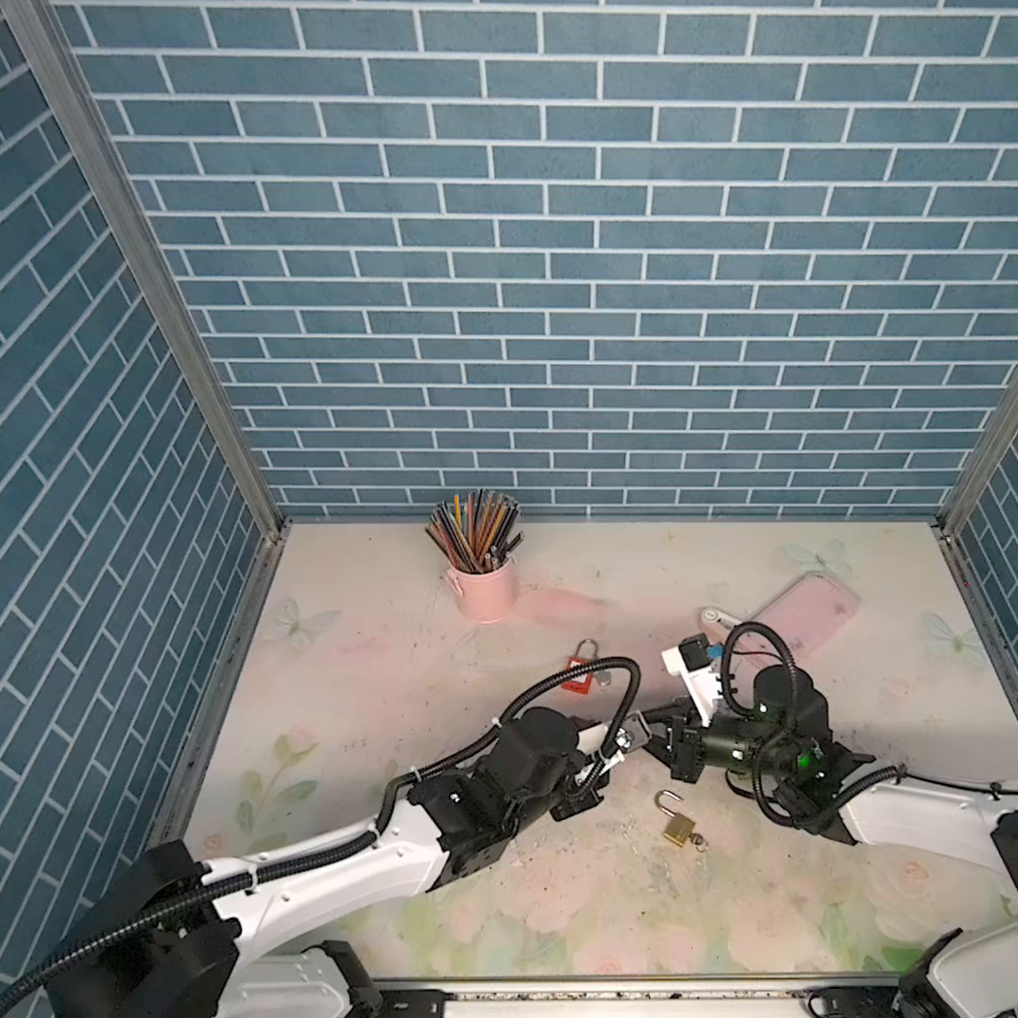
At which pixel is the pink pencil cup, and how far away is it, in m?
(489, 598), 1.067 m
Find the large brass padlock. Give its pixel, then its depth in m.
(677, 829), 0.882 m
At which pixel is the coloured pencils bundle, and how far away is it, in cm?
(477, 531), 105.4 cm
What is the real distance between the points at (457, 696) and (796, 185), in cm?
78.8
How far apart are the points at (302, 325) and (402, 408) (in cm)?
17.7
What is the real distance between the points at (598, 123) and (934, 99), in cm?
37.0
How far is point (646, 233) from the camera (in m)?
0.891
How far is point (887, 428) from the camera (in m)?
1.132
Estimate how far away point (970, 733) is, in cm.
99.2
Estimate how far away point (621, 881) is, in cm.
85.2
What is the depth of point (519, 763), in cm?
60.5
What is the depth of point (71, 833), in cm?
77.9
